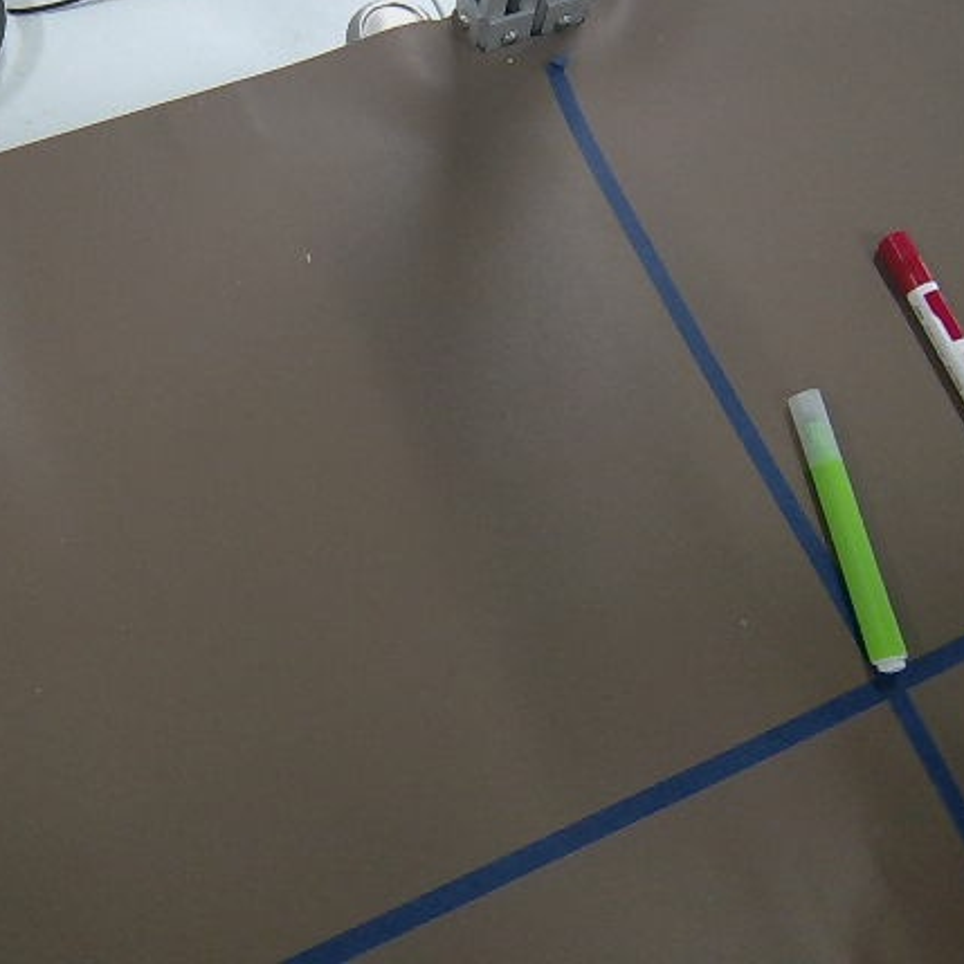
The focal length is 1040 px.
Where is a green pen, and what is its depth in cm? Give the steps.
Position in the image: (881, 637)
Edges: (799, 393), (893, 670)
Size in the image = √((893 − 799)² + (670 − 393)²) = 293 px
Real size ≈ 13.3 cm
Depth = focal length × real size ÷ size in the image = 1040 × 13.3 ÷ 293 = 47.2 cm
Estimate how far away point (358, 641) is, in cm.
45.3
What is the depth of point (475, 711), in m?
0.45
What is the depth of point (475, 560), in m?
0.47
